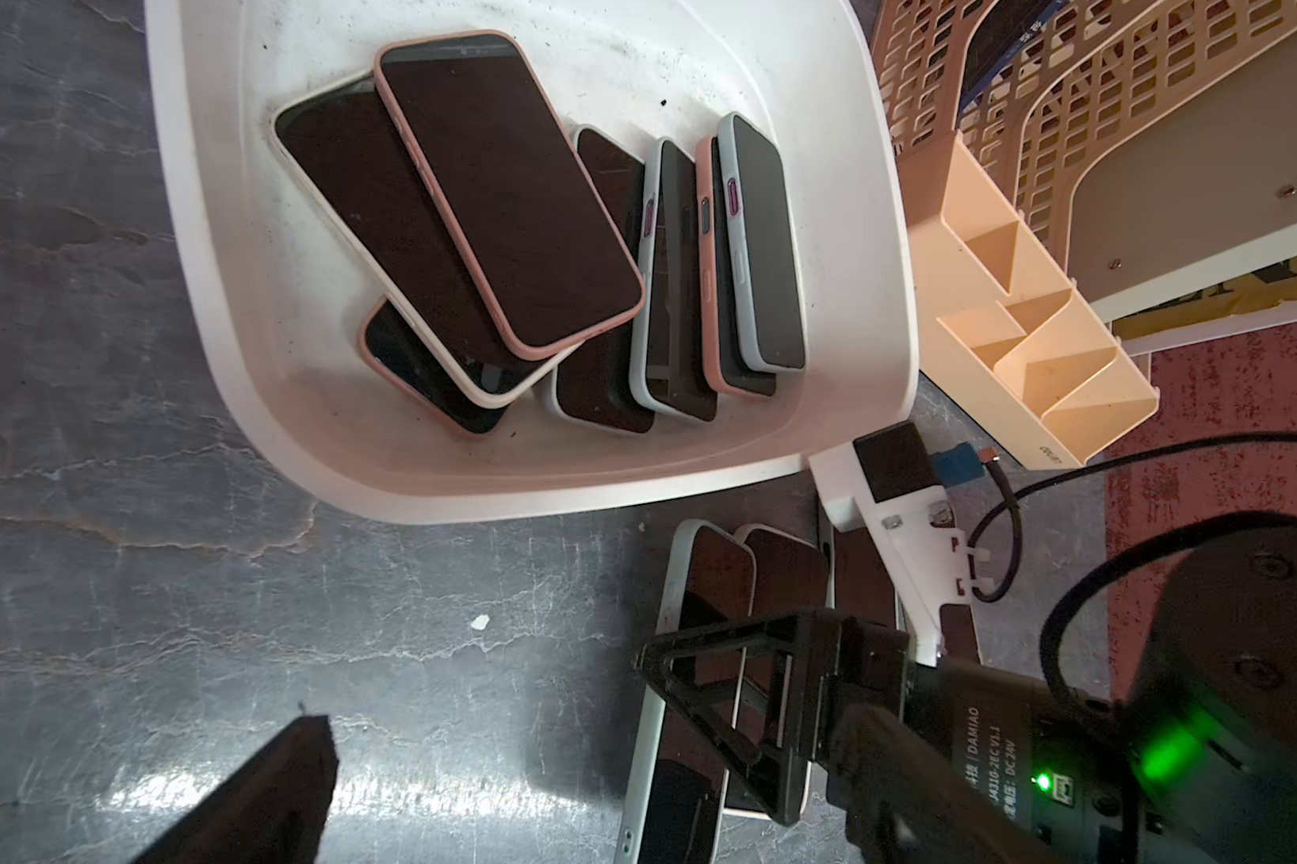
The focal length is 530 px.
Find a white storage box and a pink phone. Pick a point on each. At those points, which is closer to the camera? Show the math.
White storage box: pixel (656, 47), depth ≈ 34.3 cm
Pink phone: pixel (534, 232), depth ≈ 24.1 cm
Compare the depths: 24.1 < 34.3
Answer: pink phone
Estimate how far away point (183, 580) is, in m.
0.199
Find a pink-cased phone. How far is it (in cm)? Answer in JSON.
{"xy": [534, 351], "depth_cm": 22.7}
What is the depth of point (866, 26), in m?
0.476
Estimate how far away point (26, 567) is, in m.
0.179
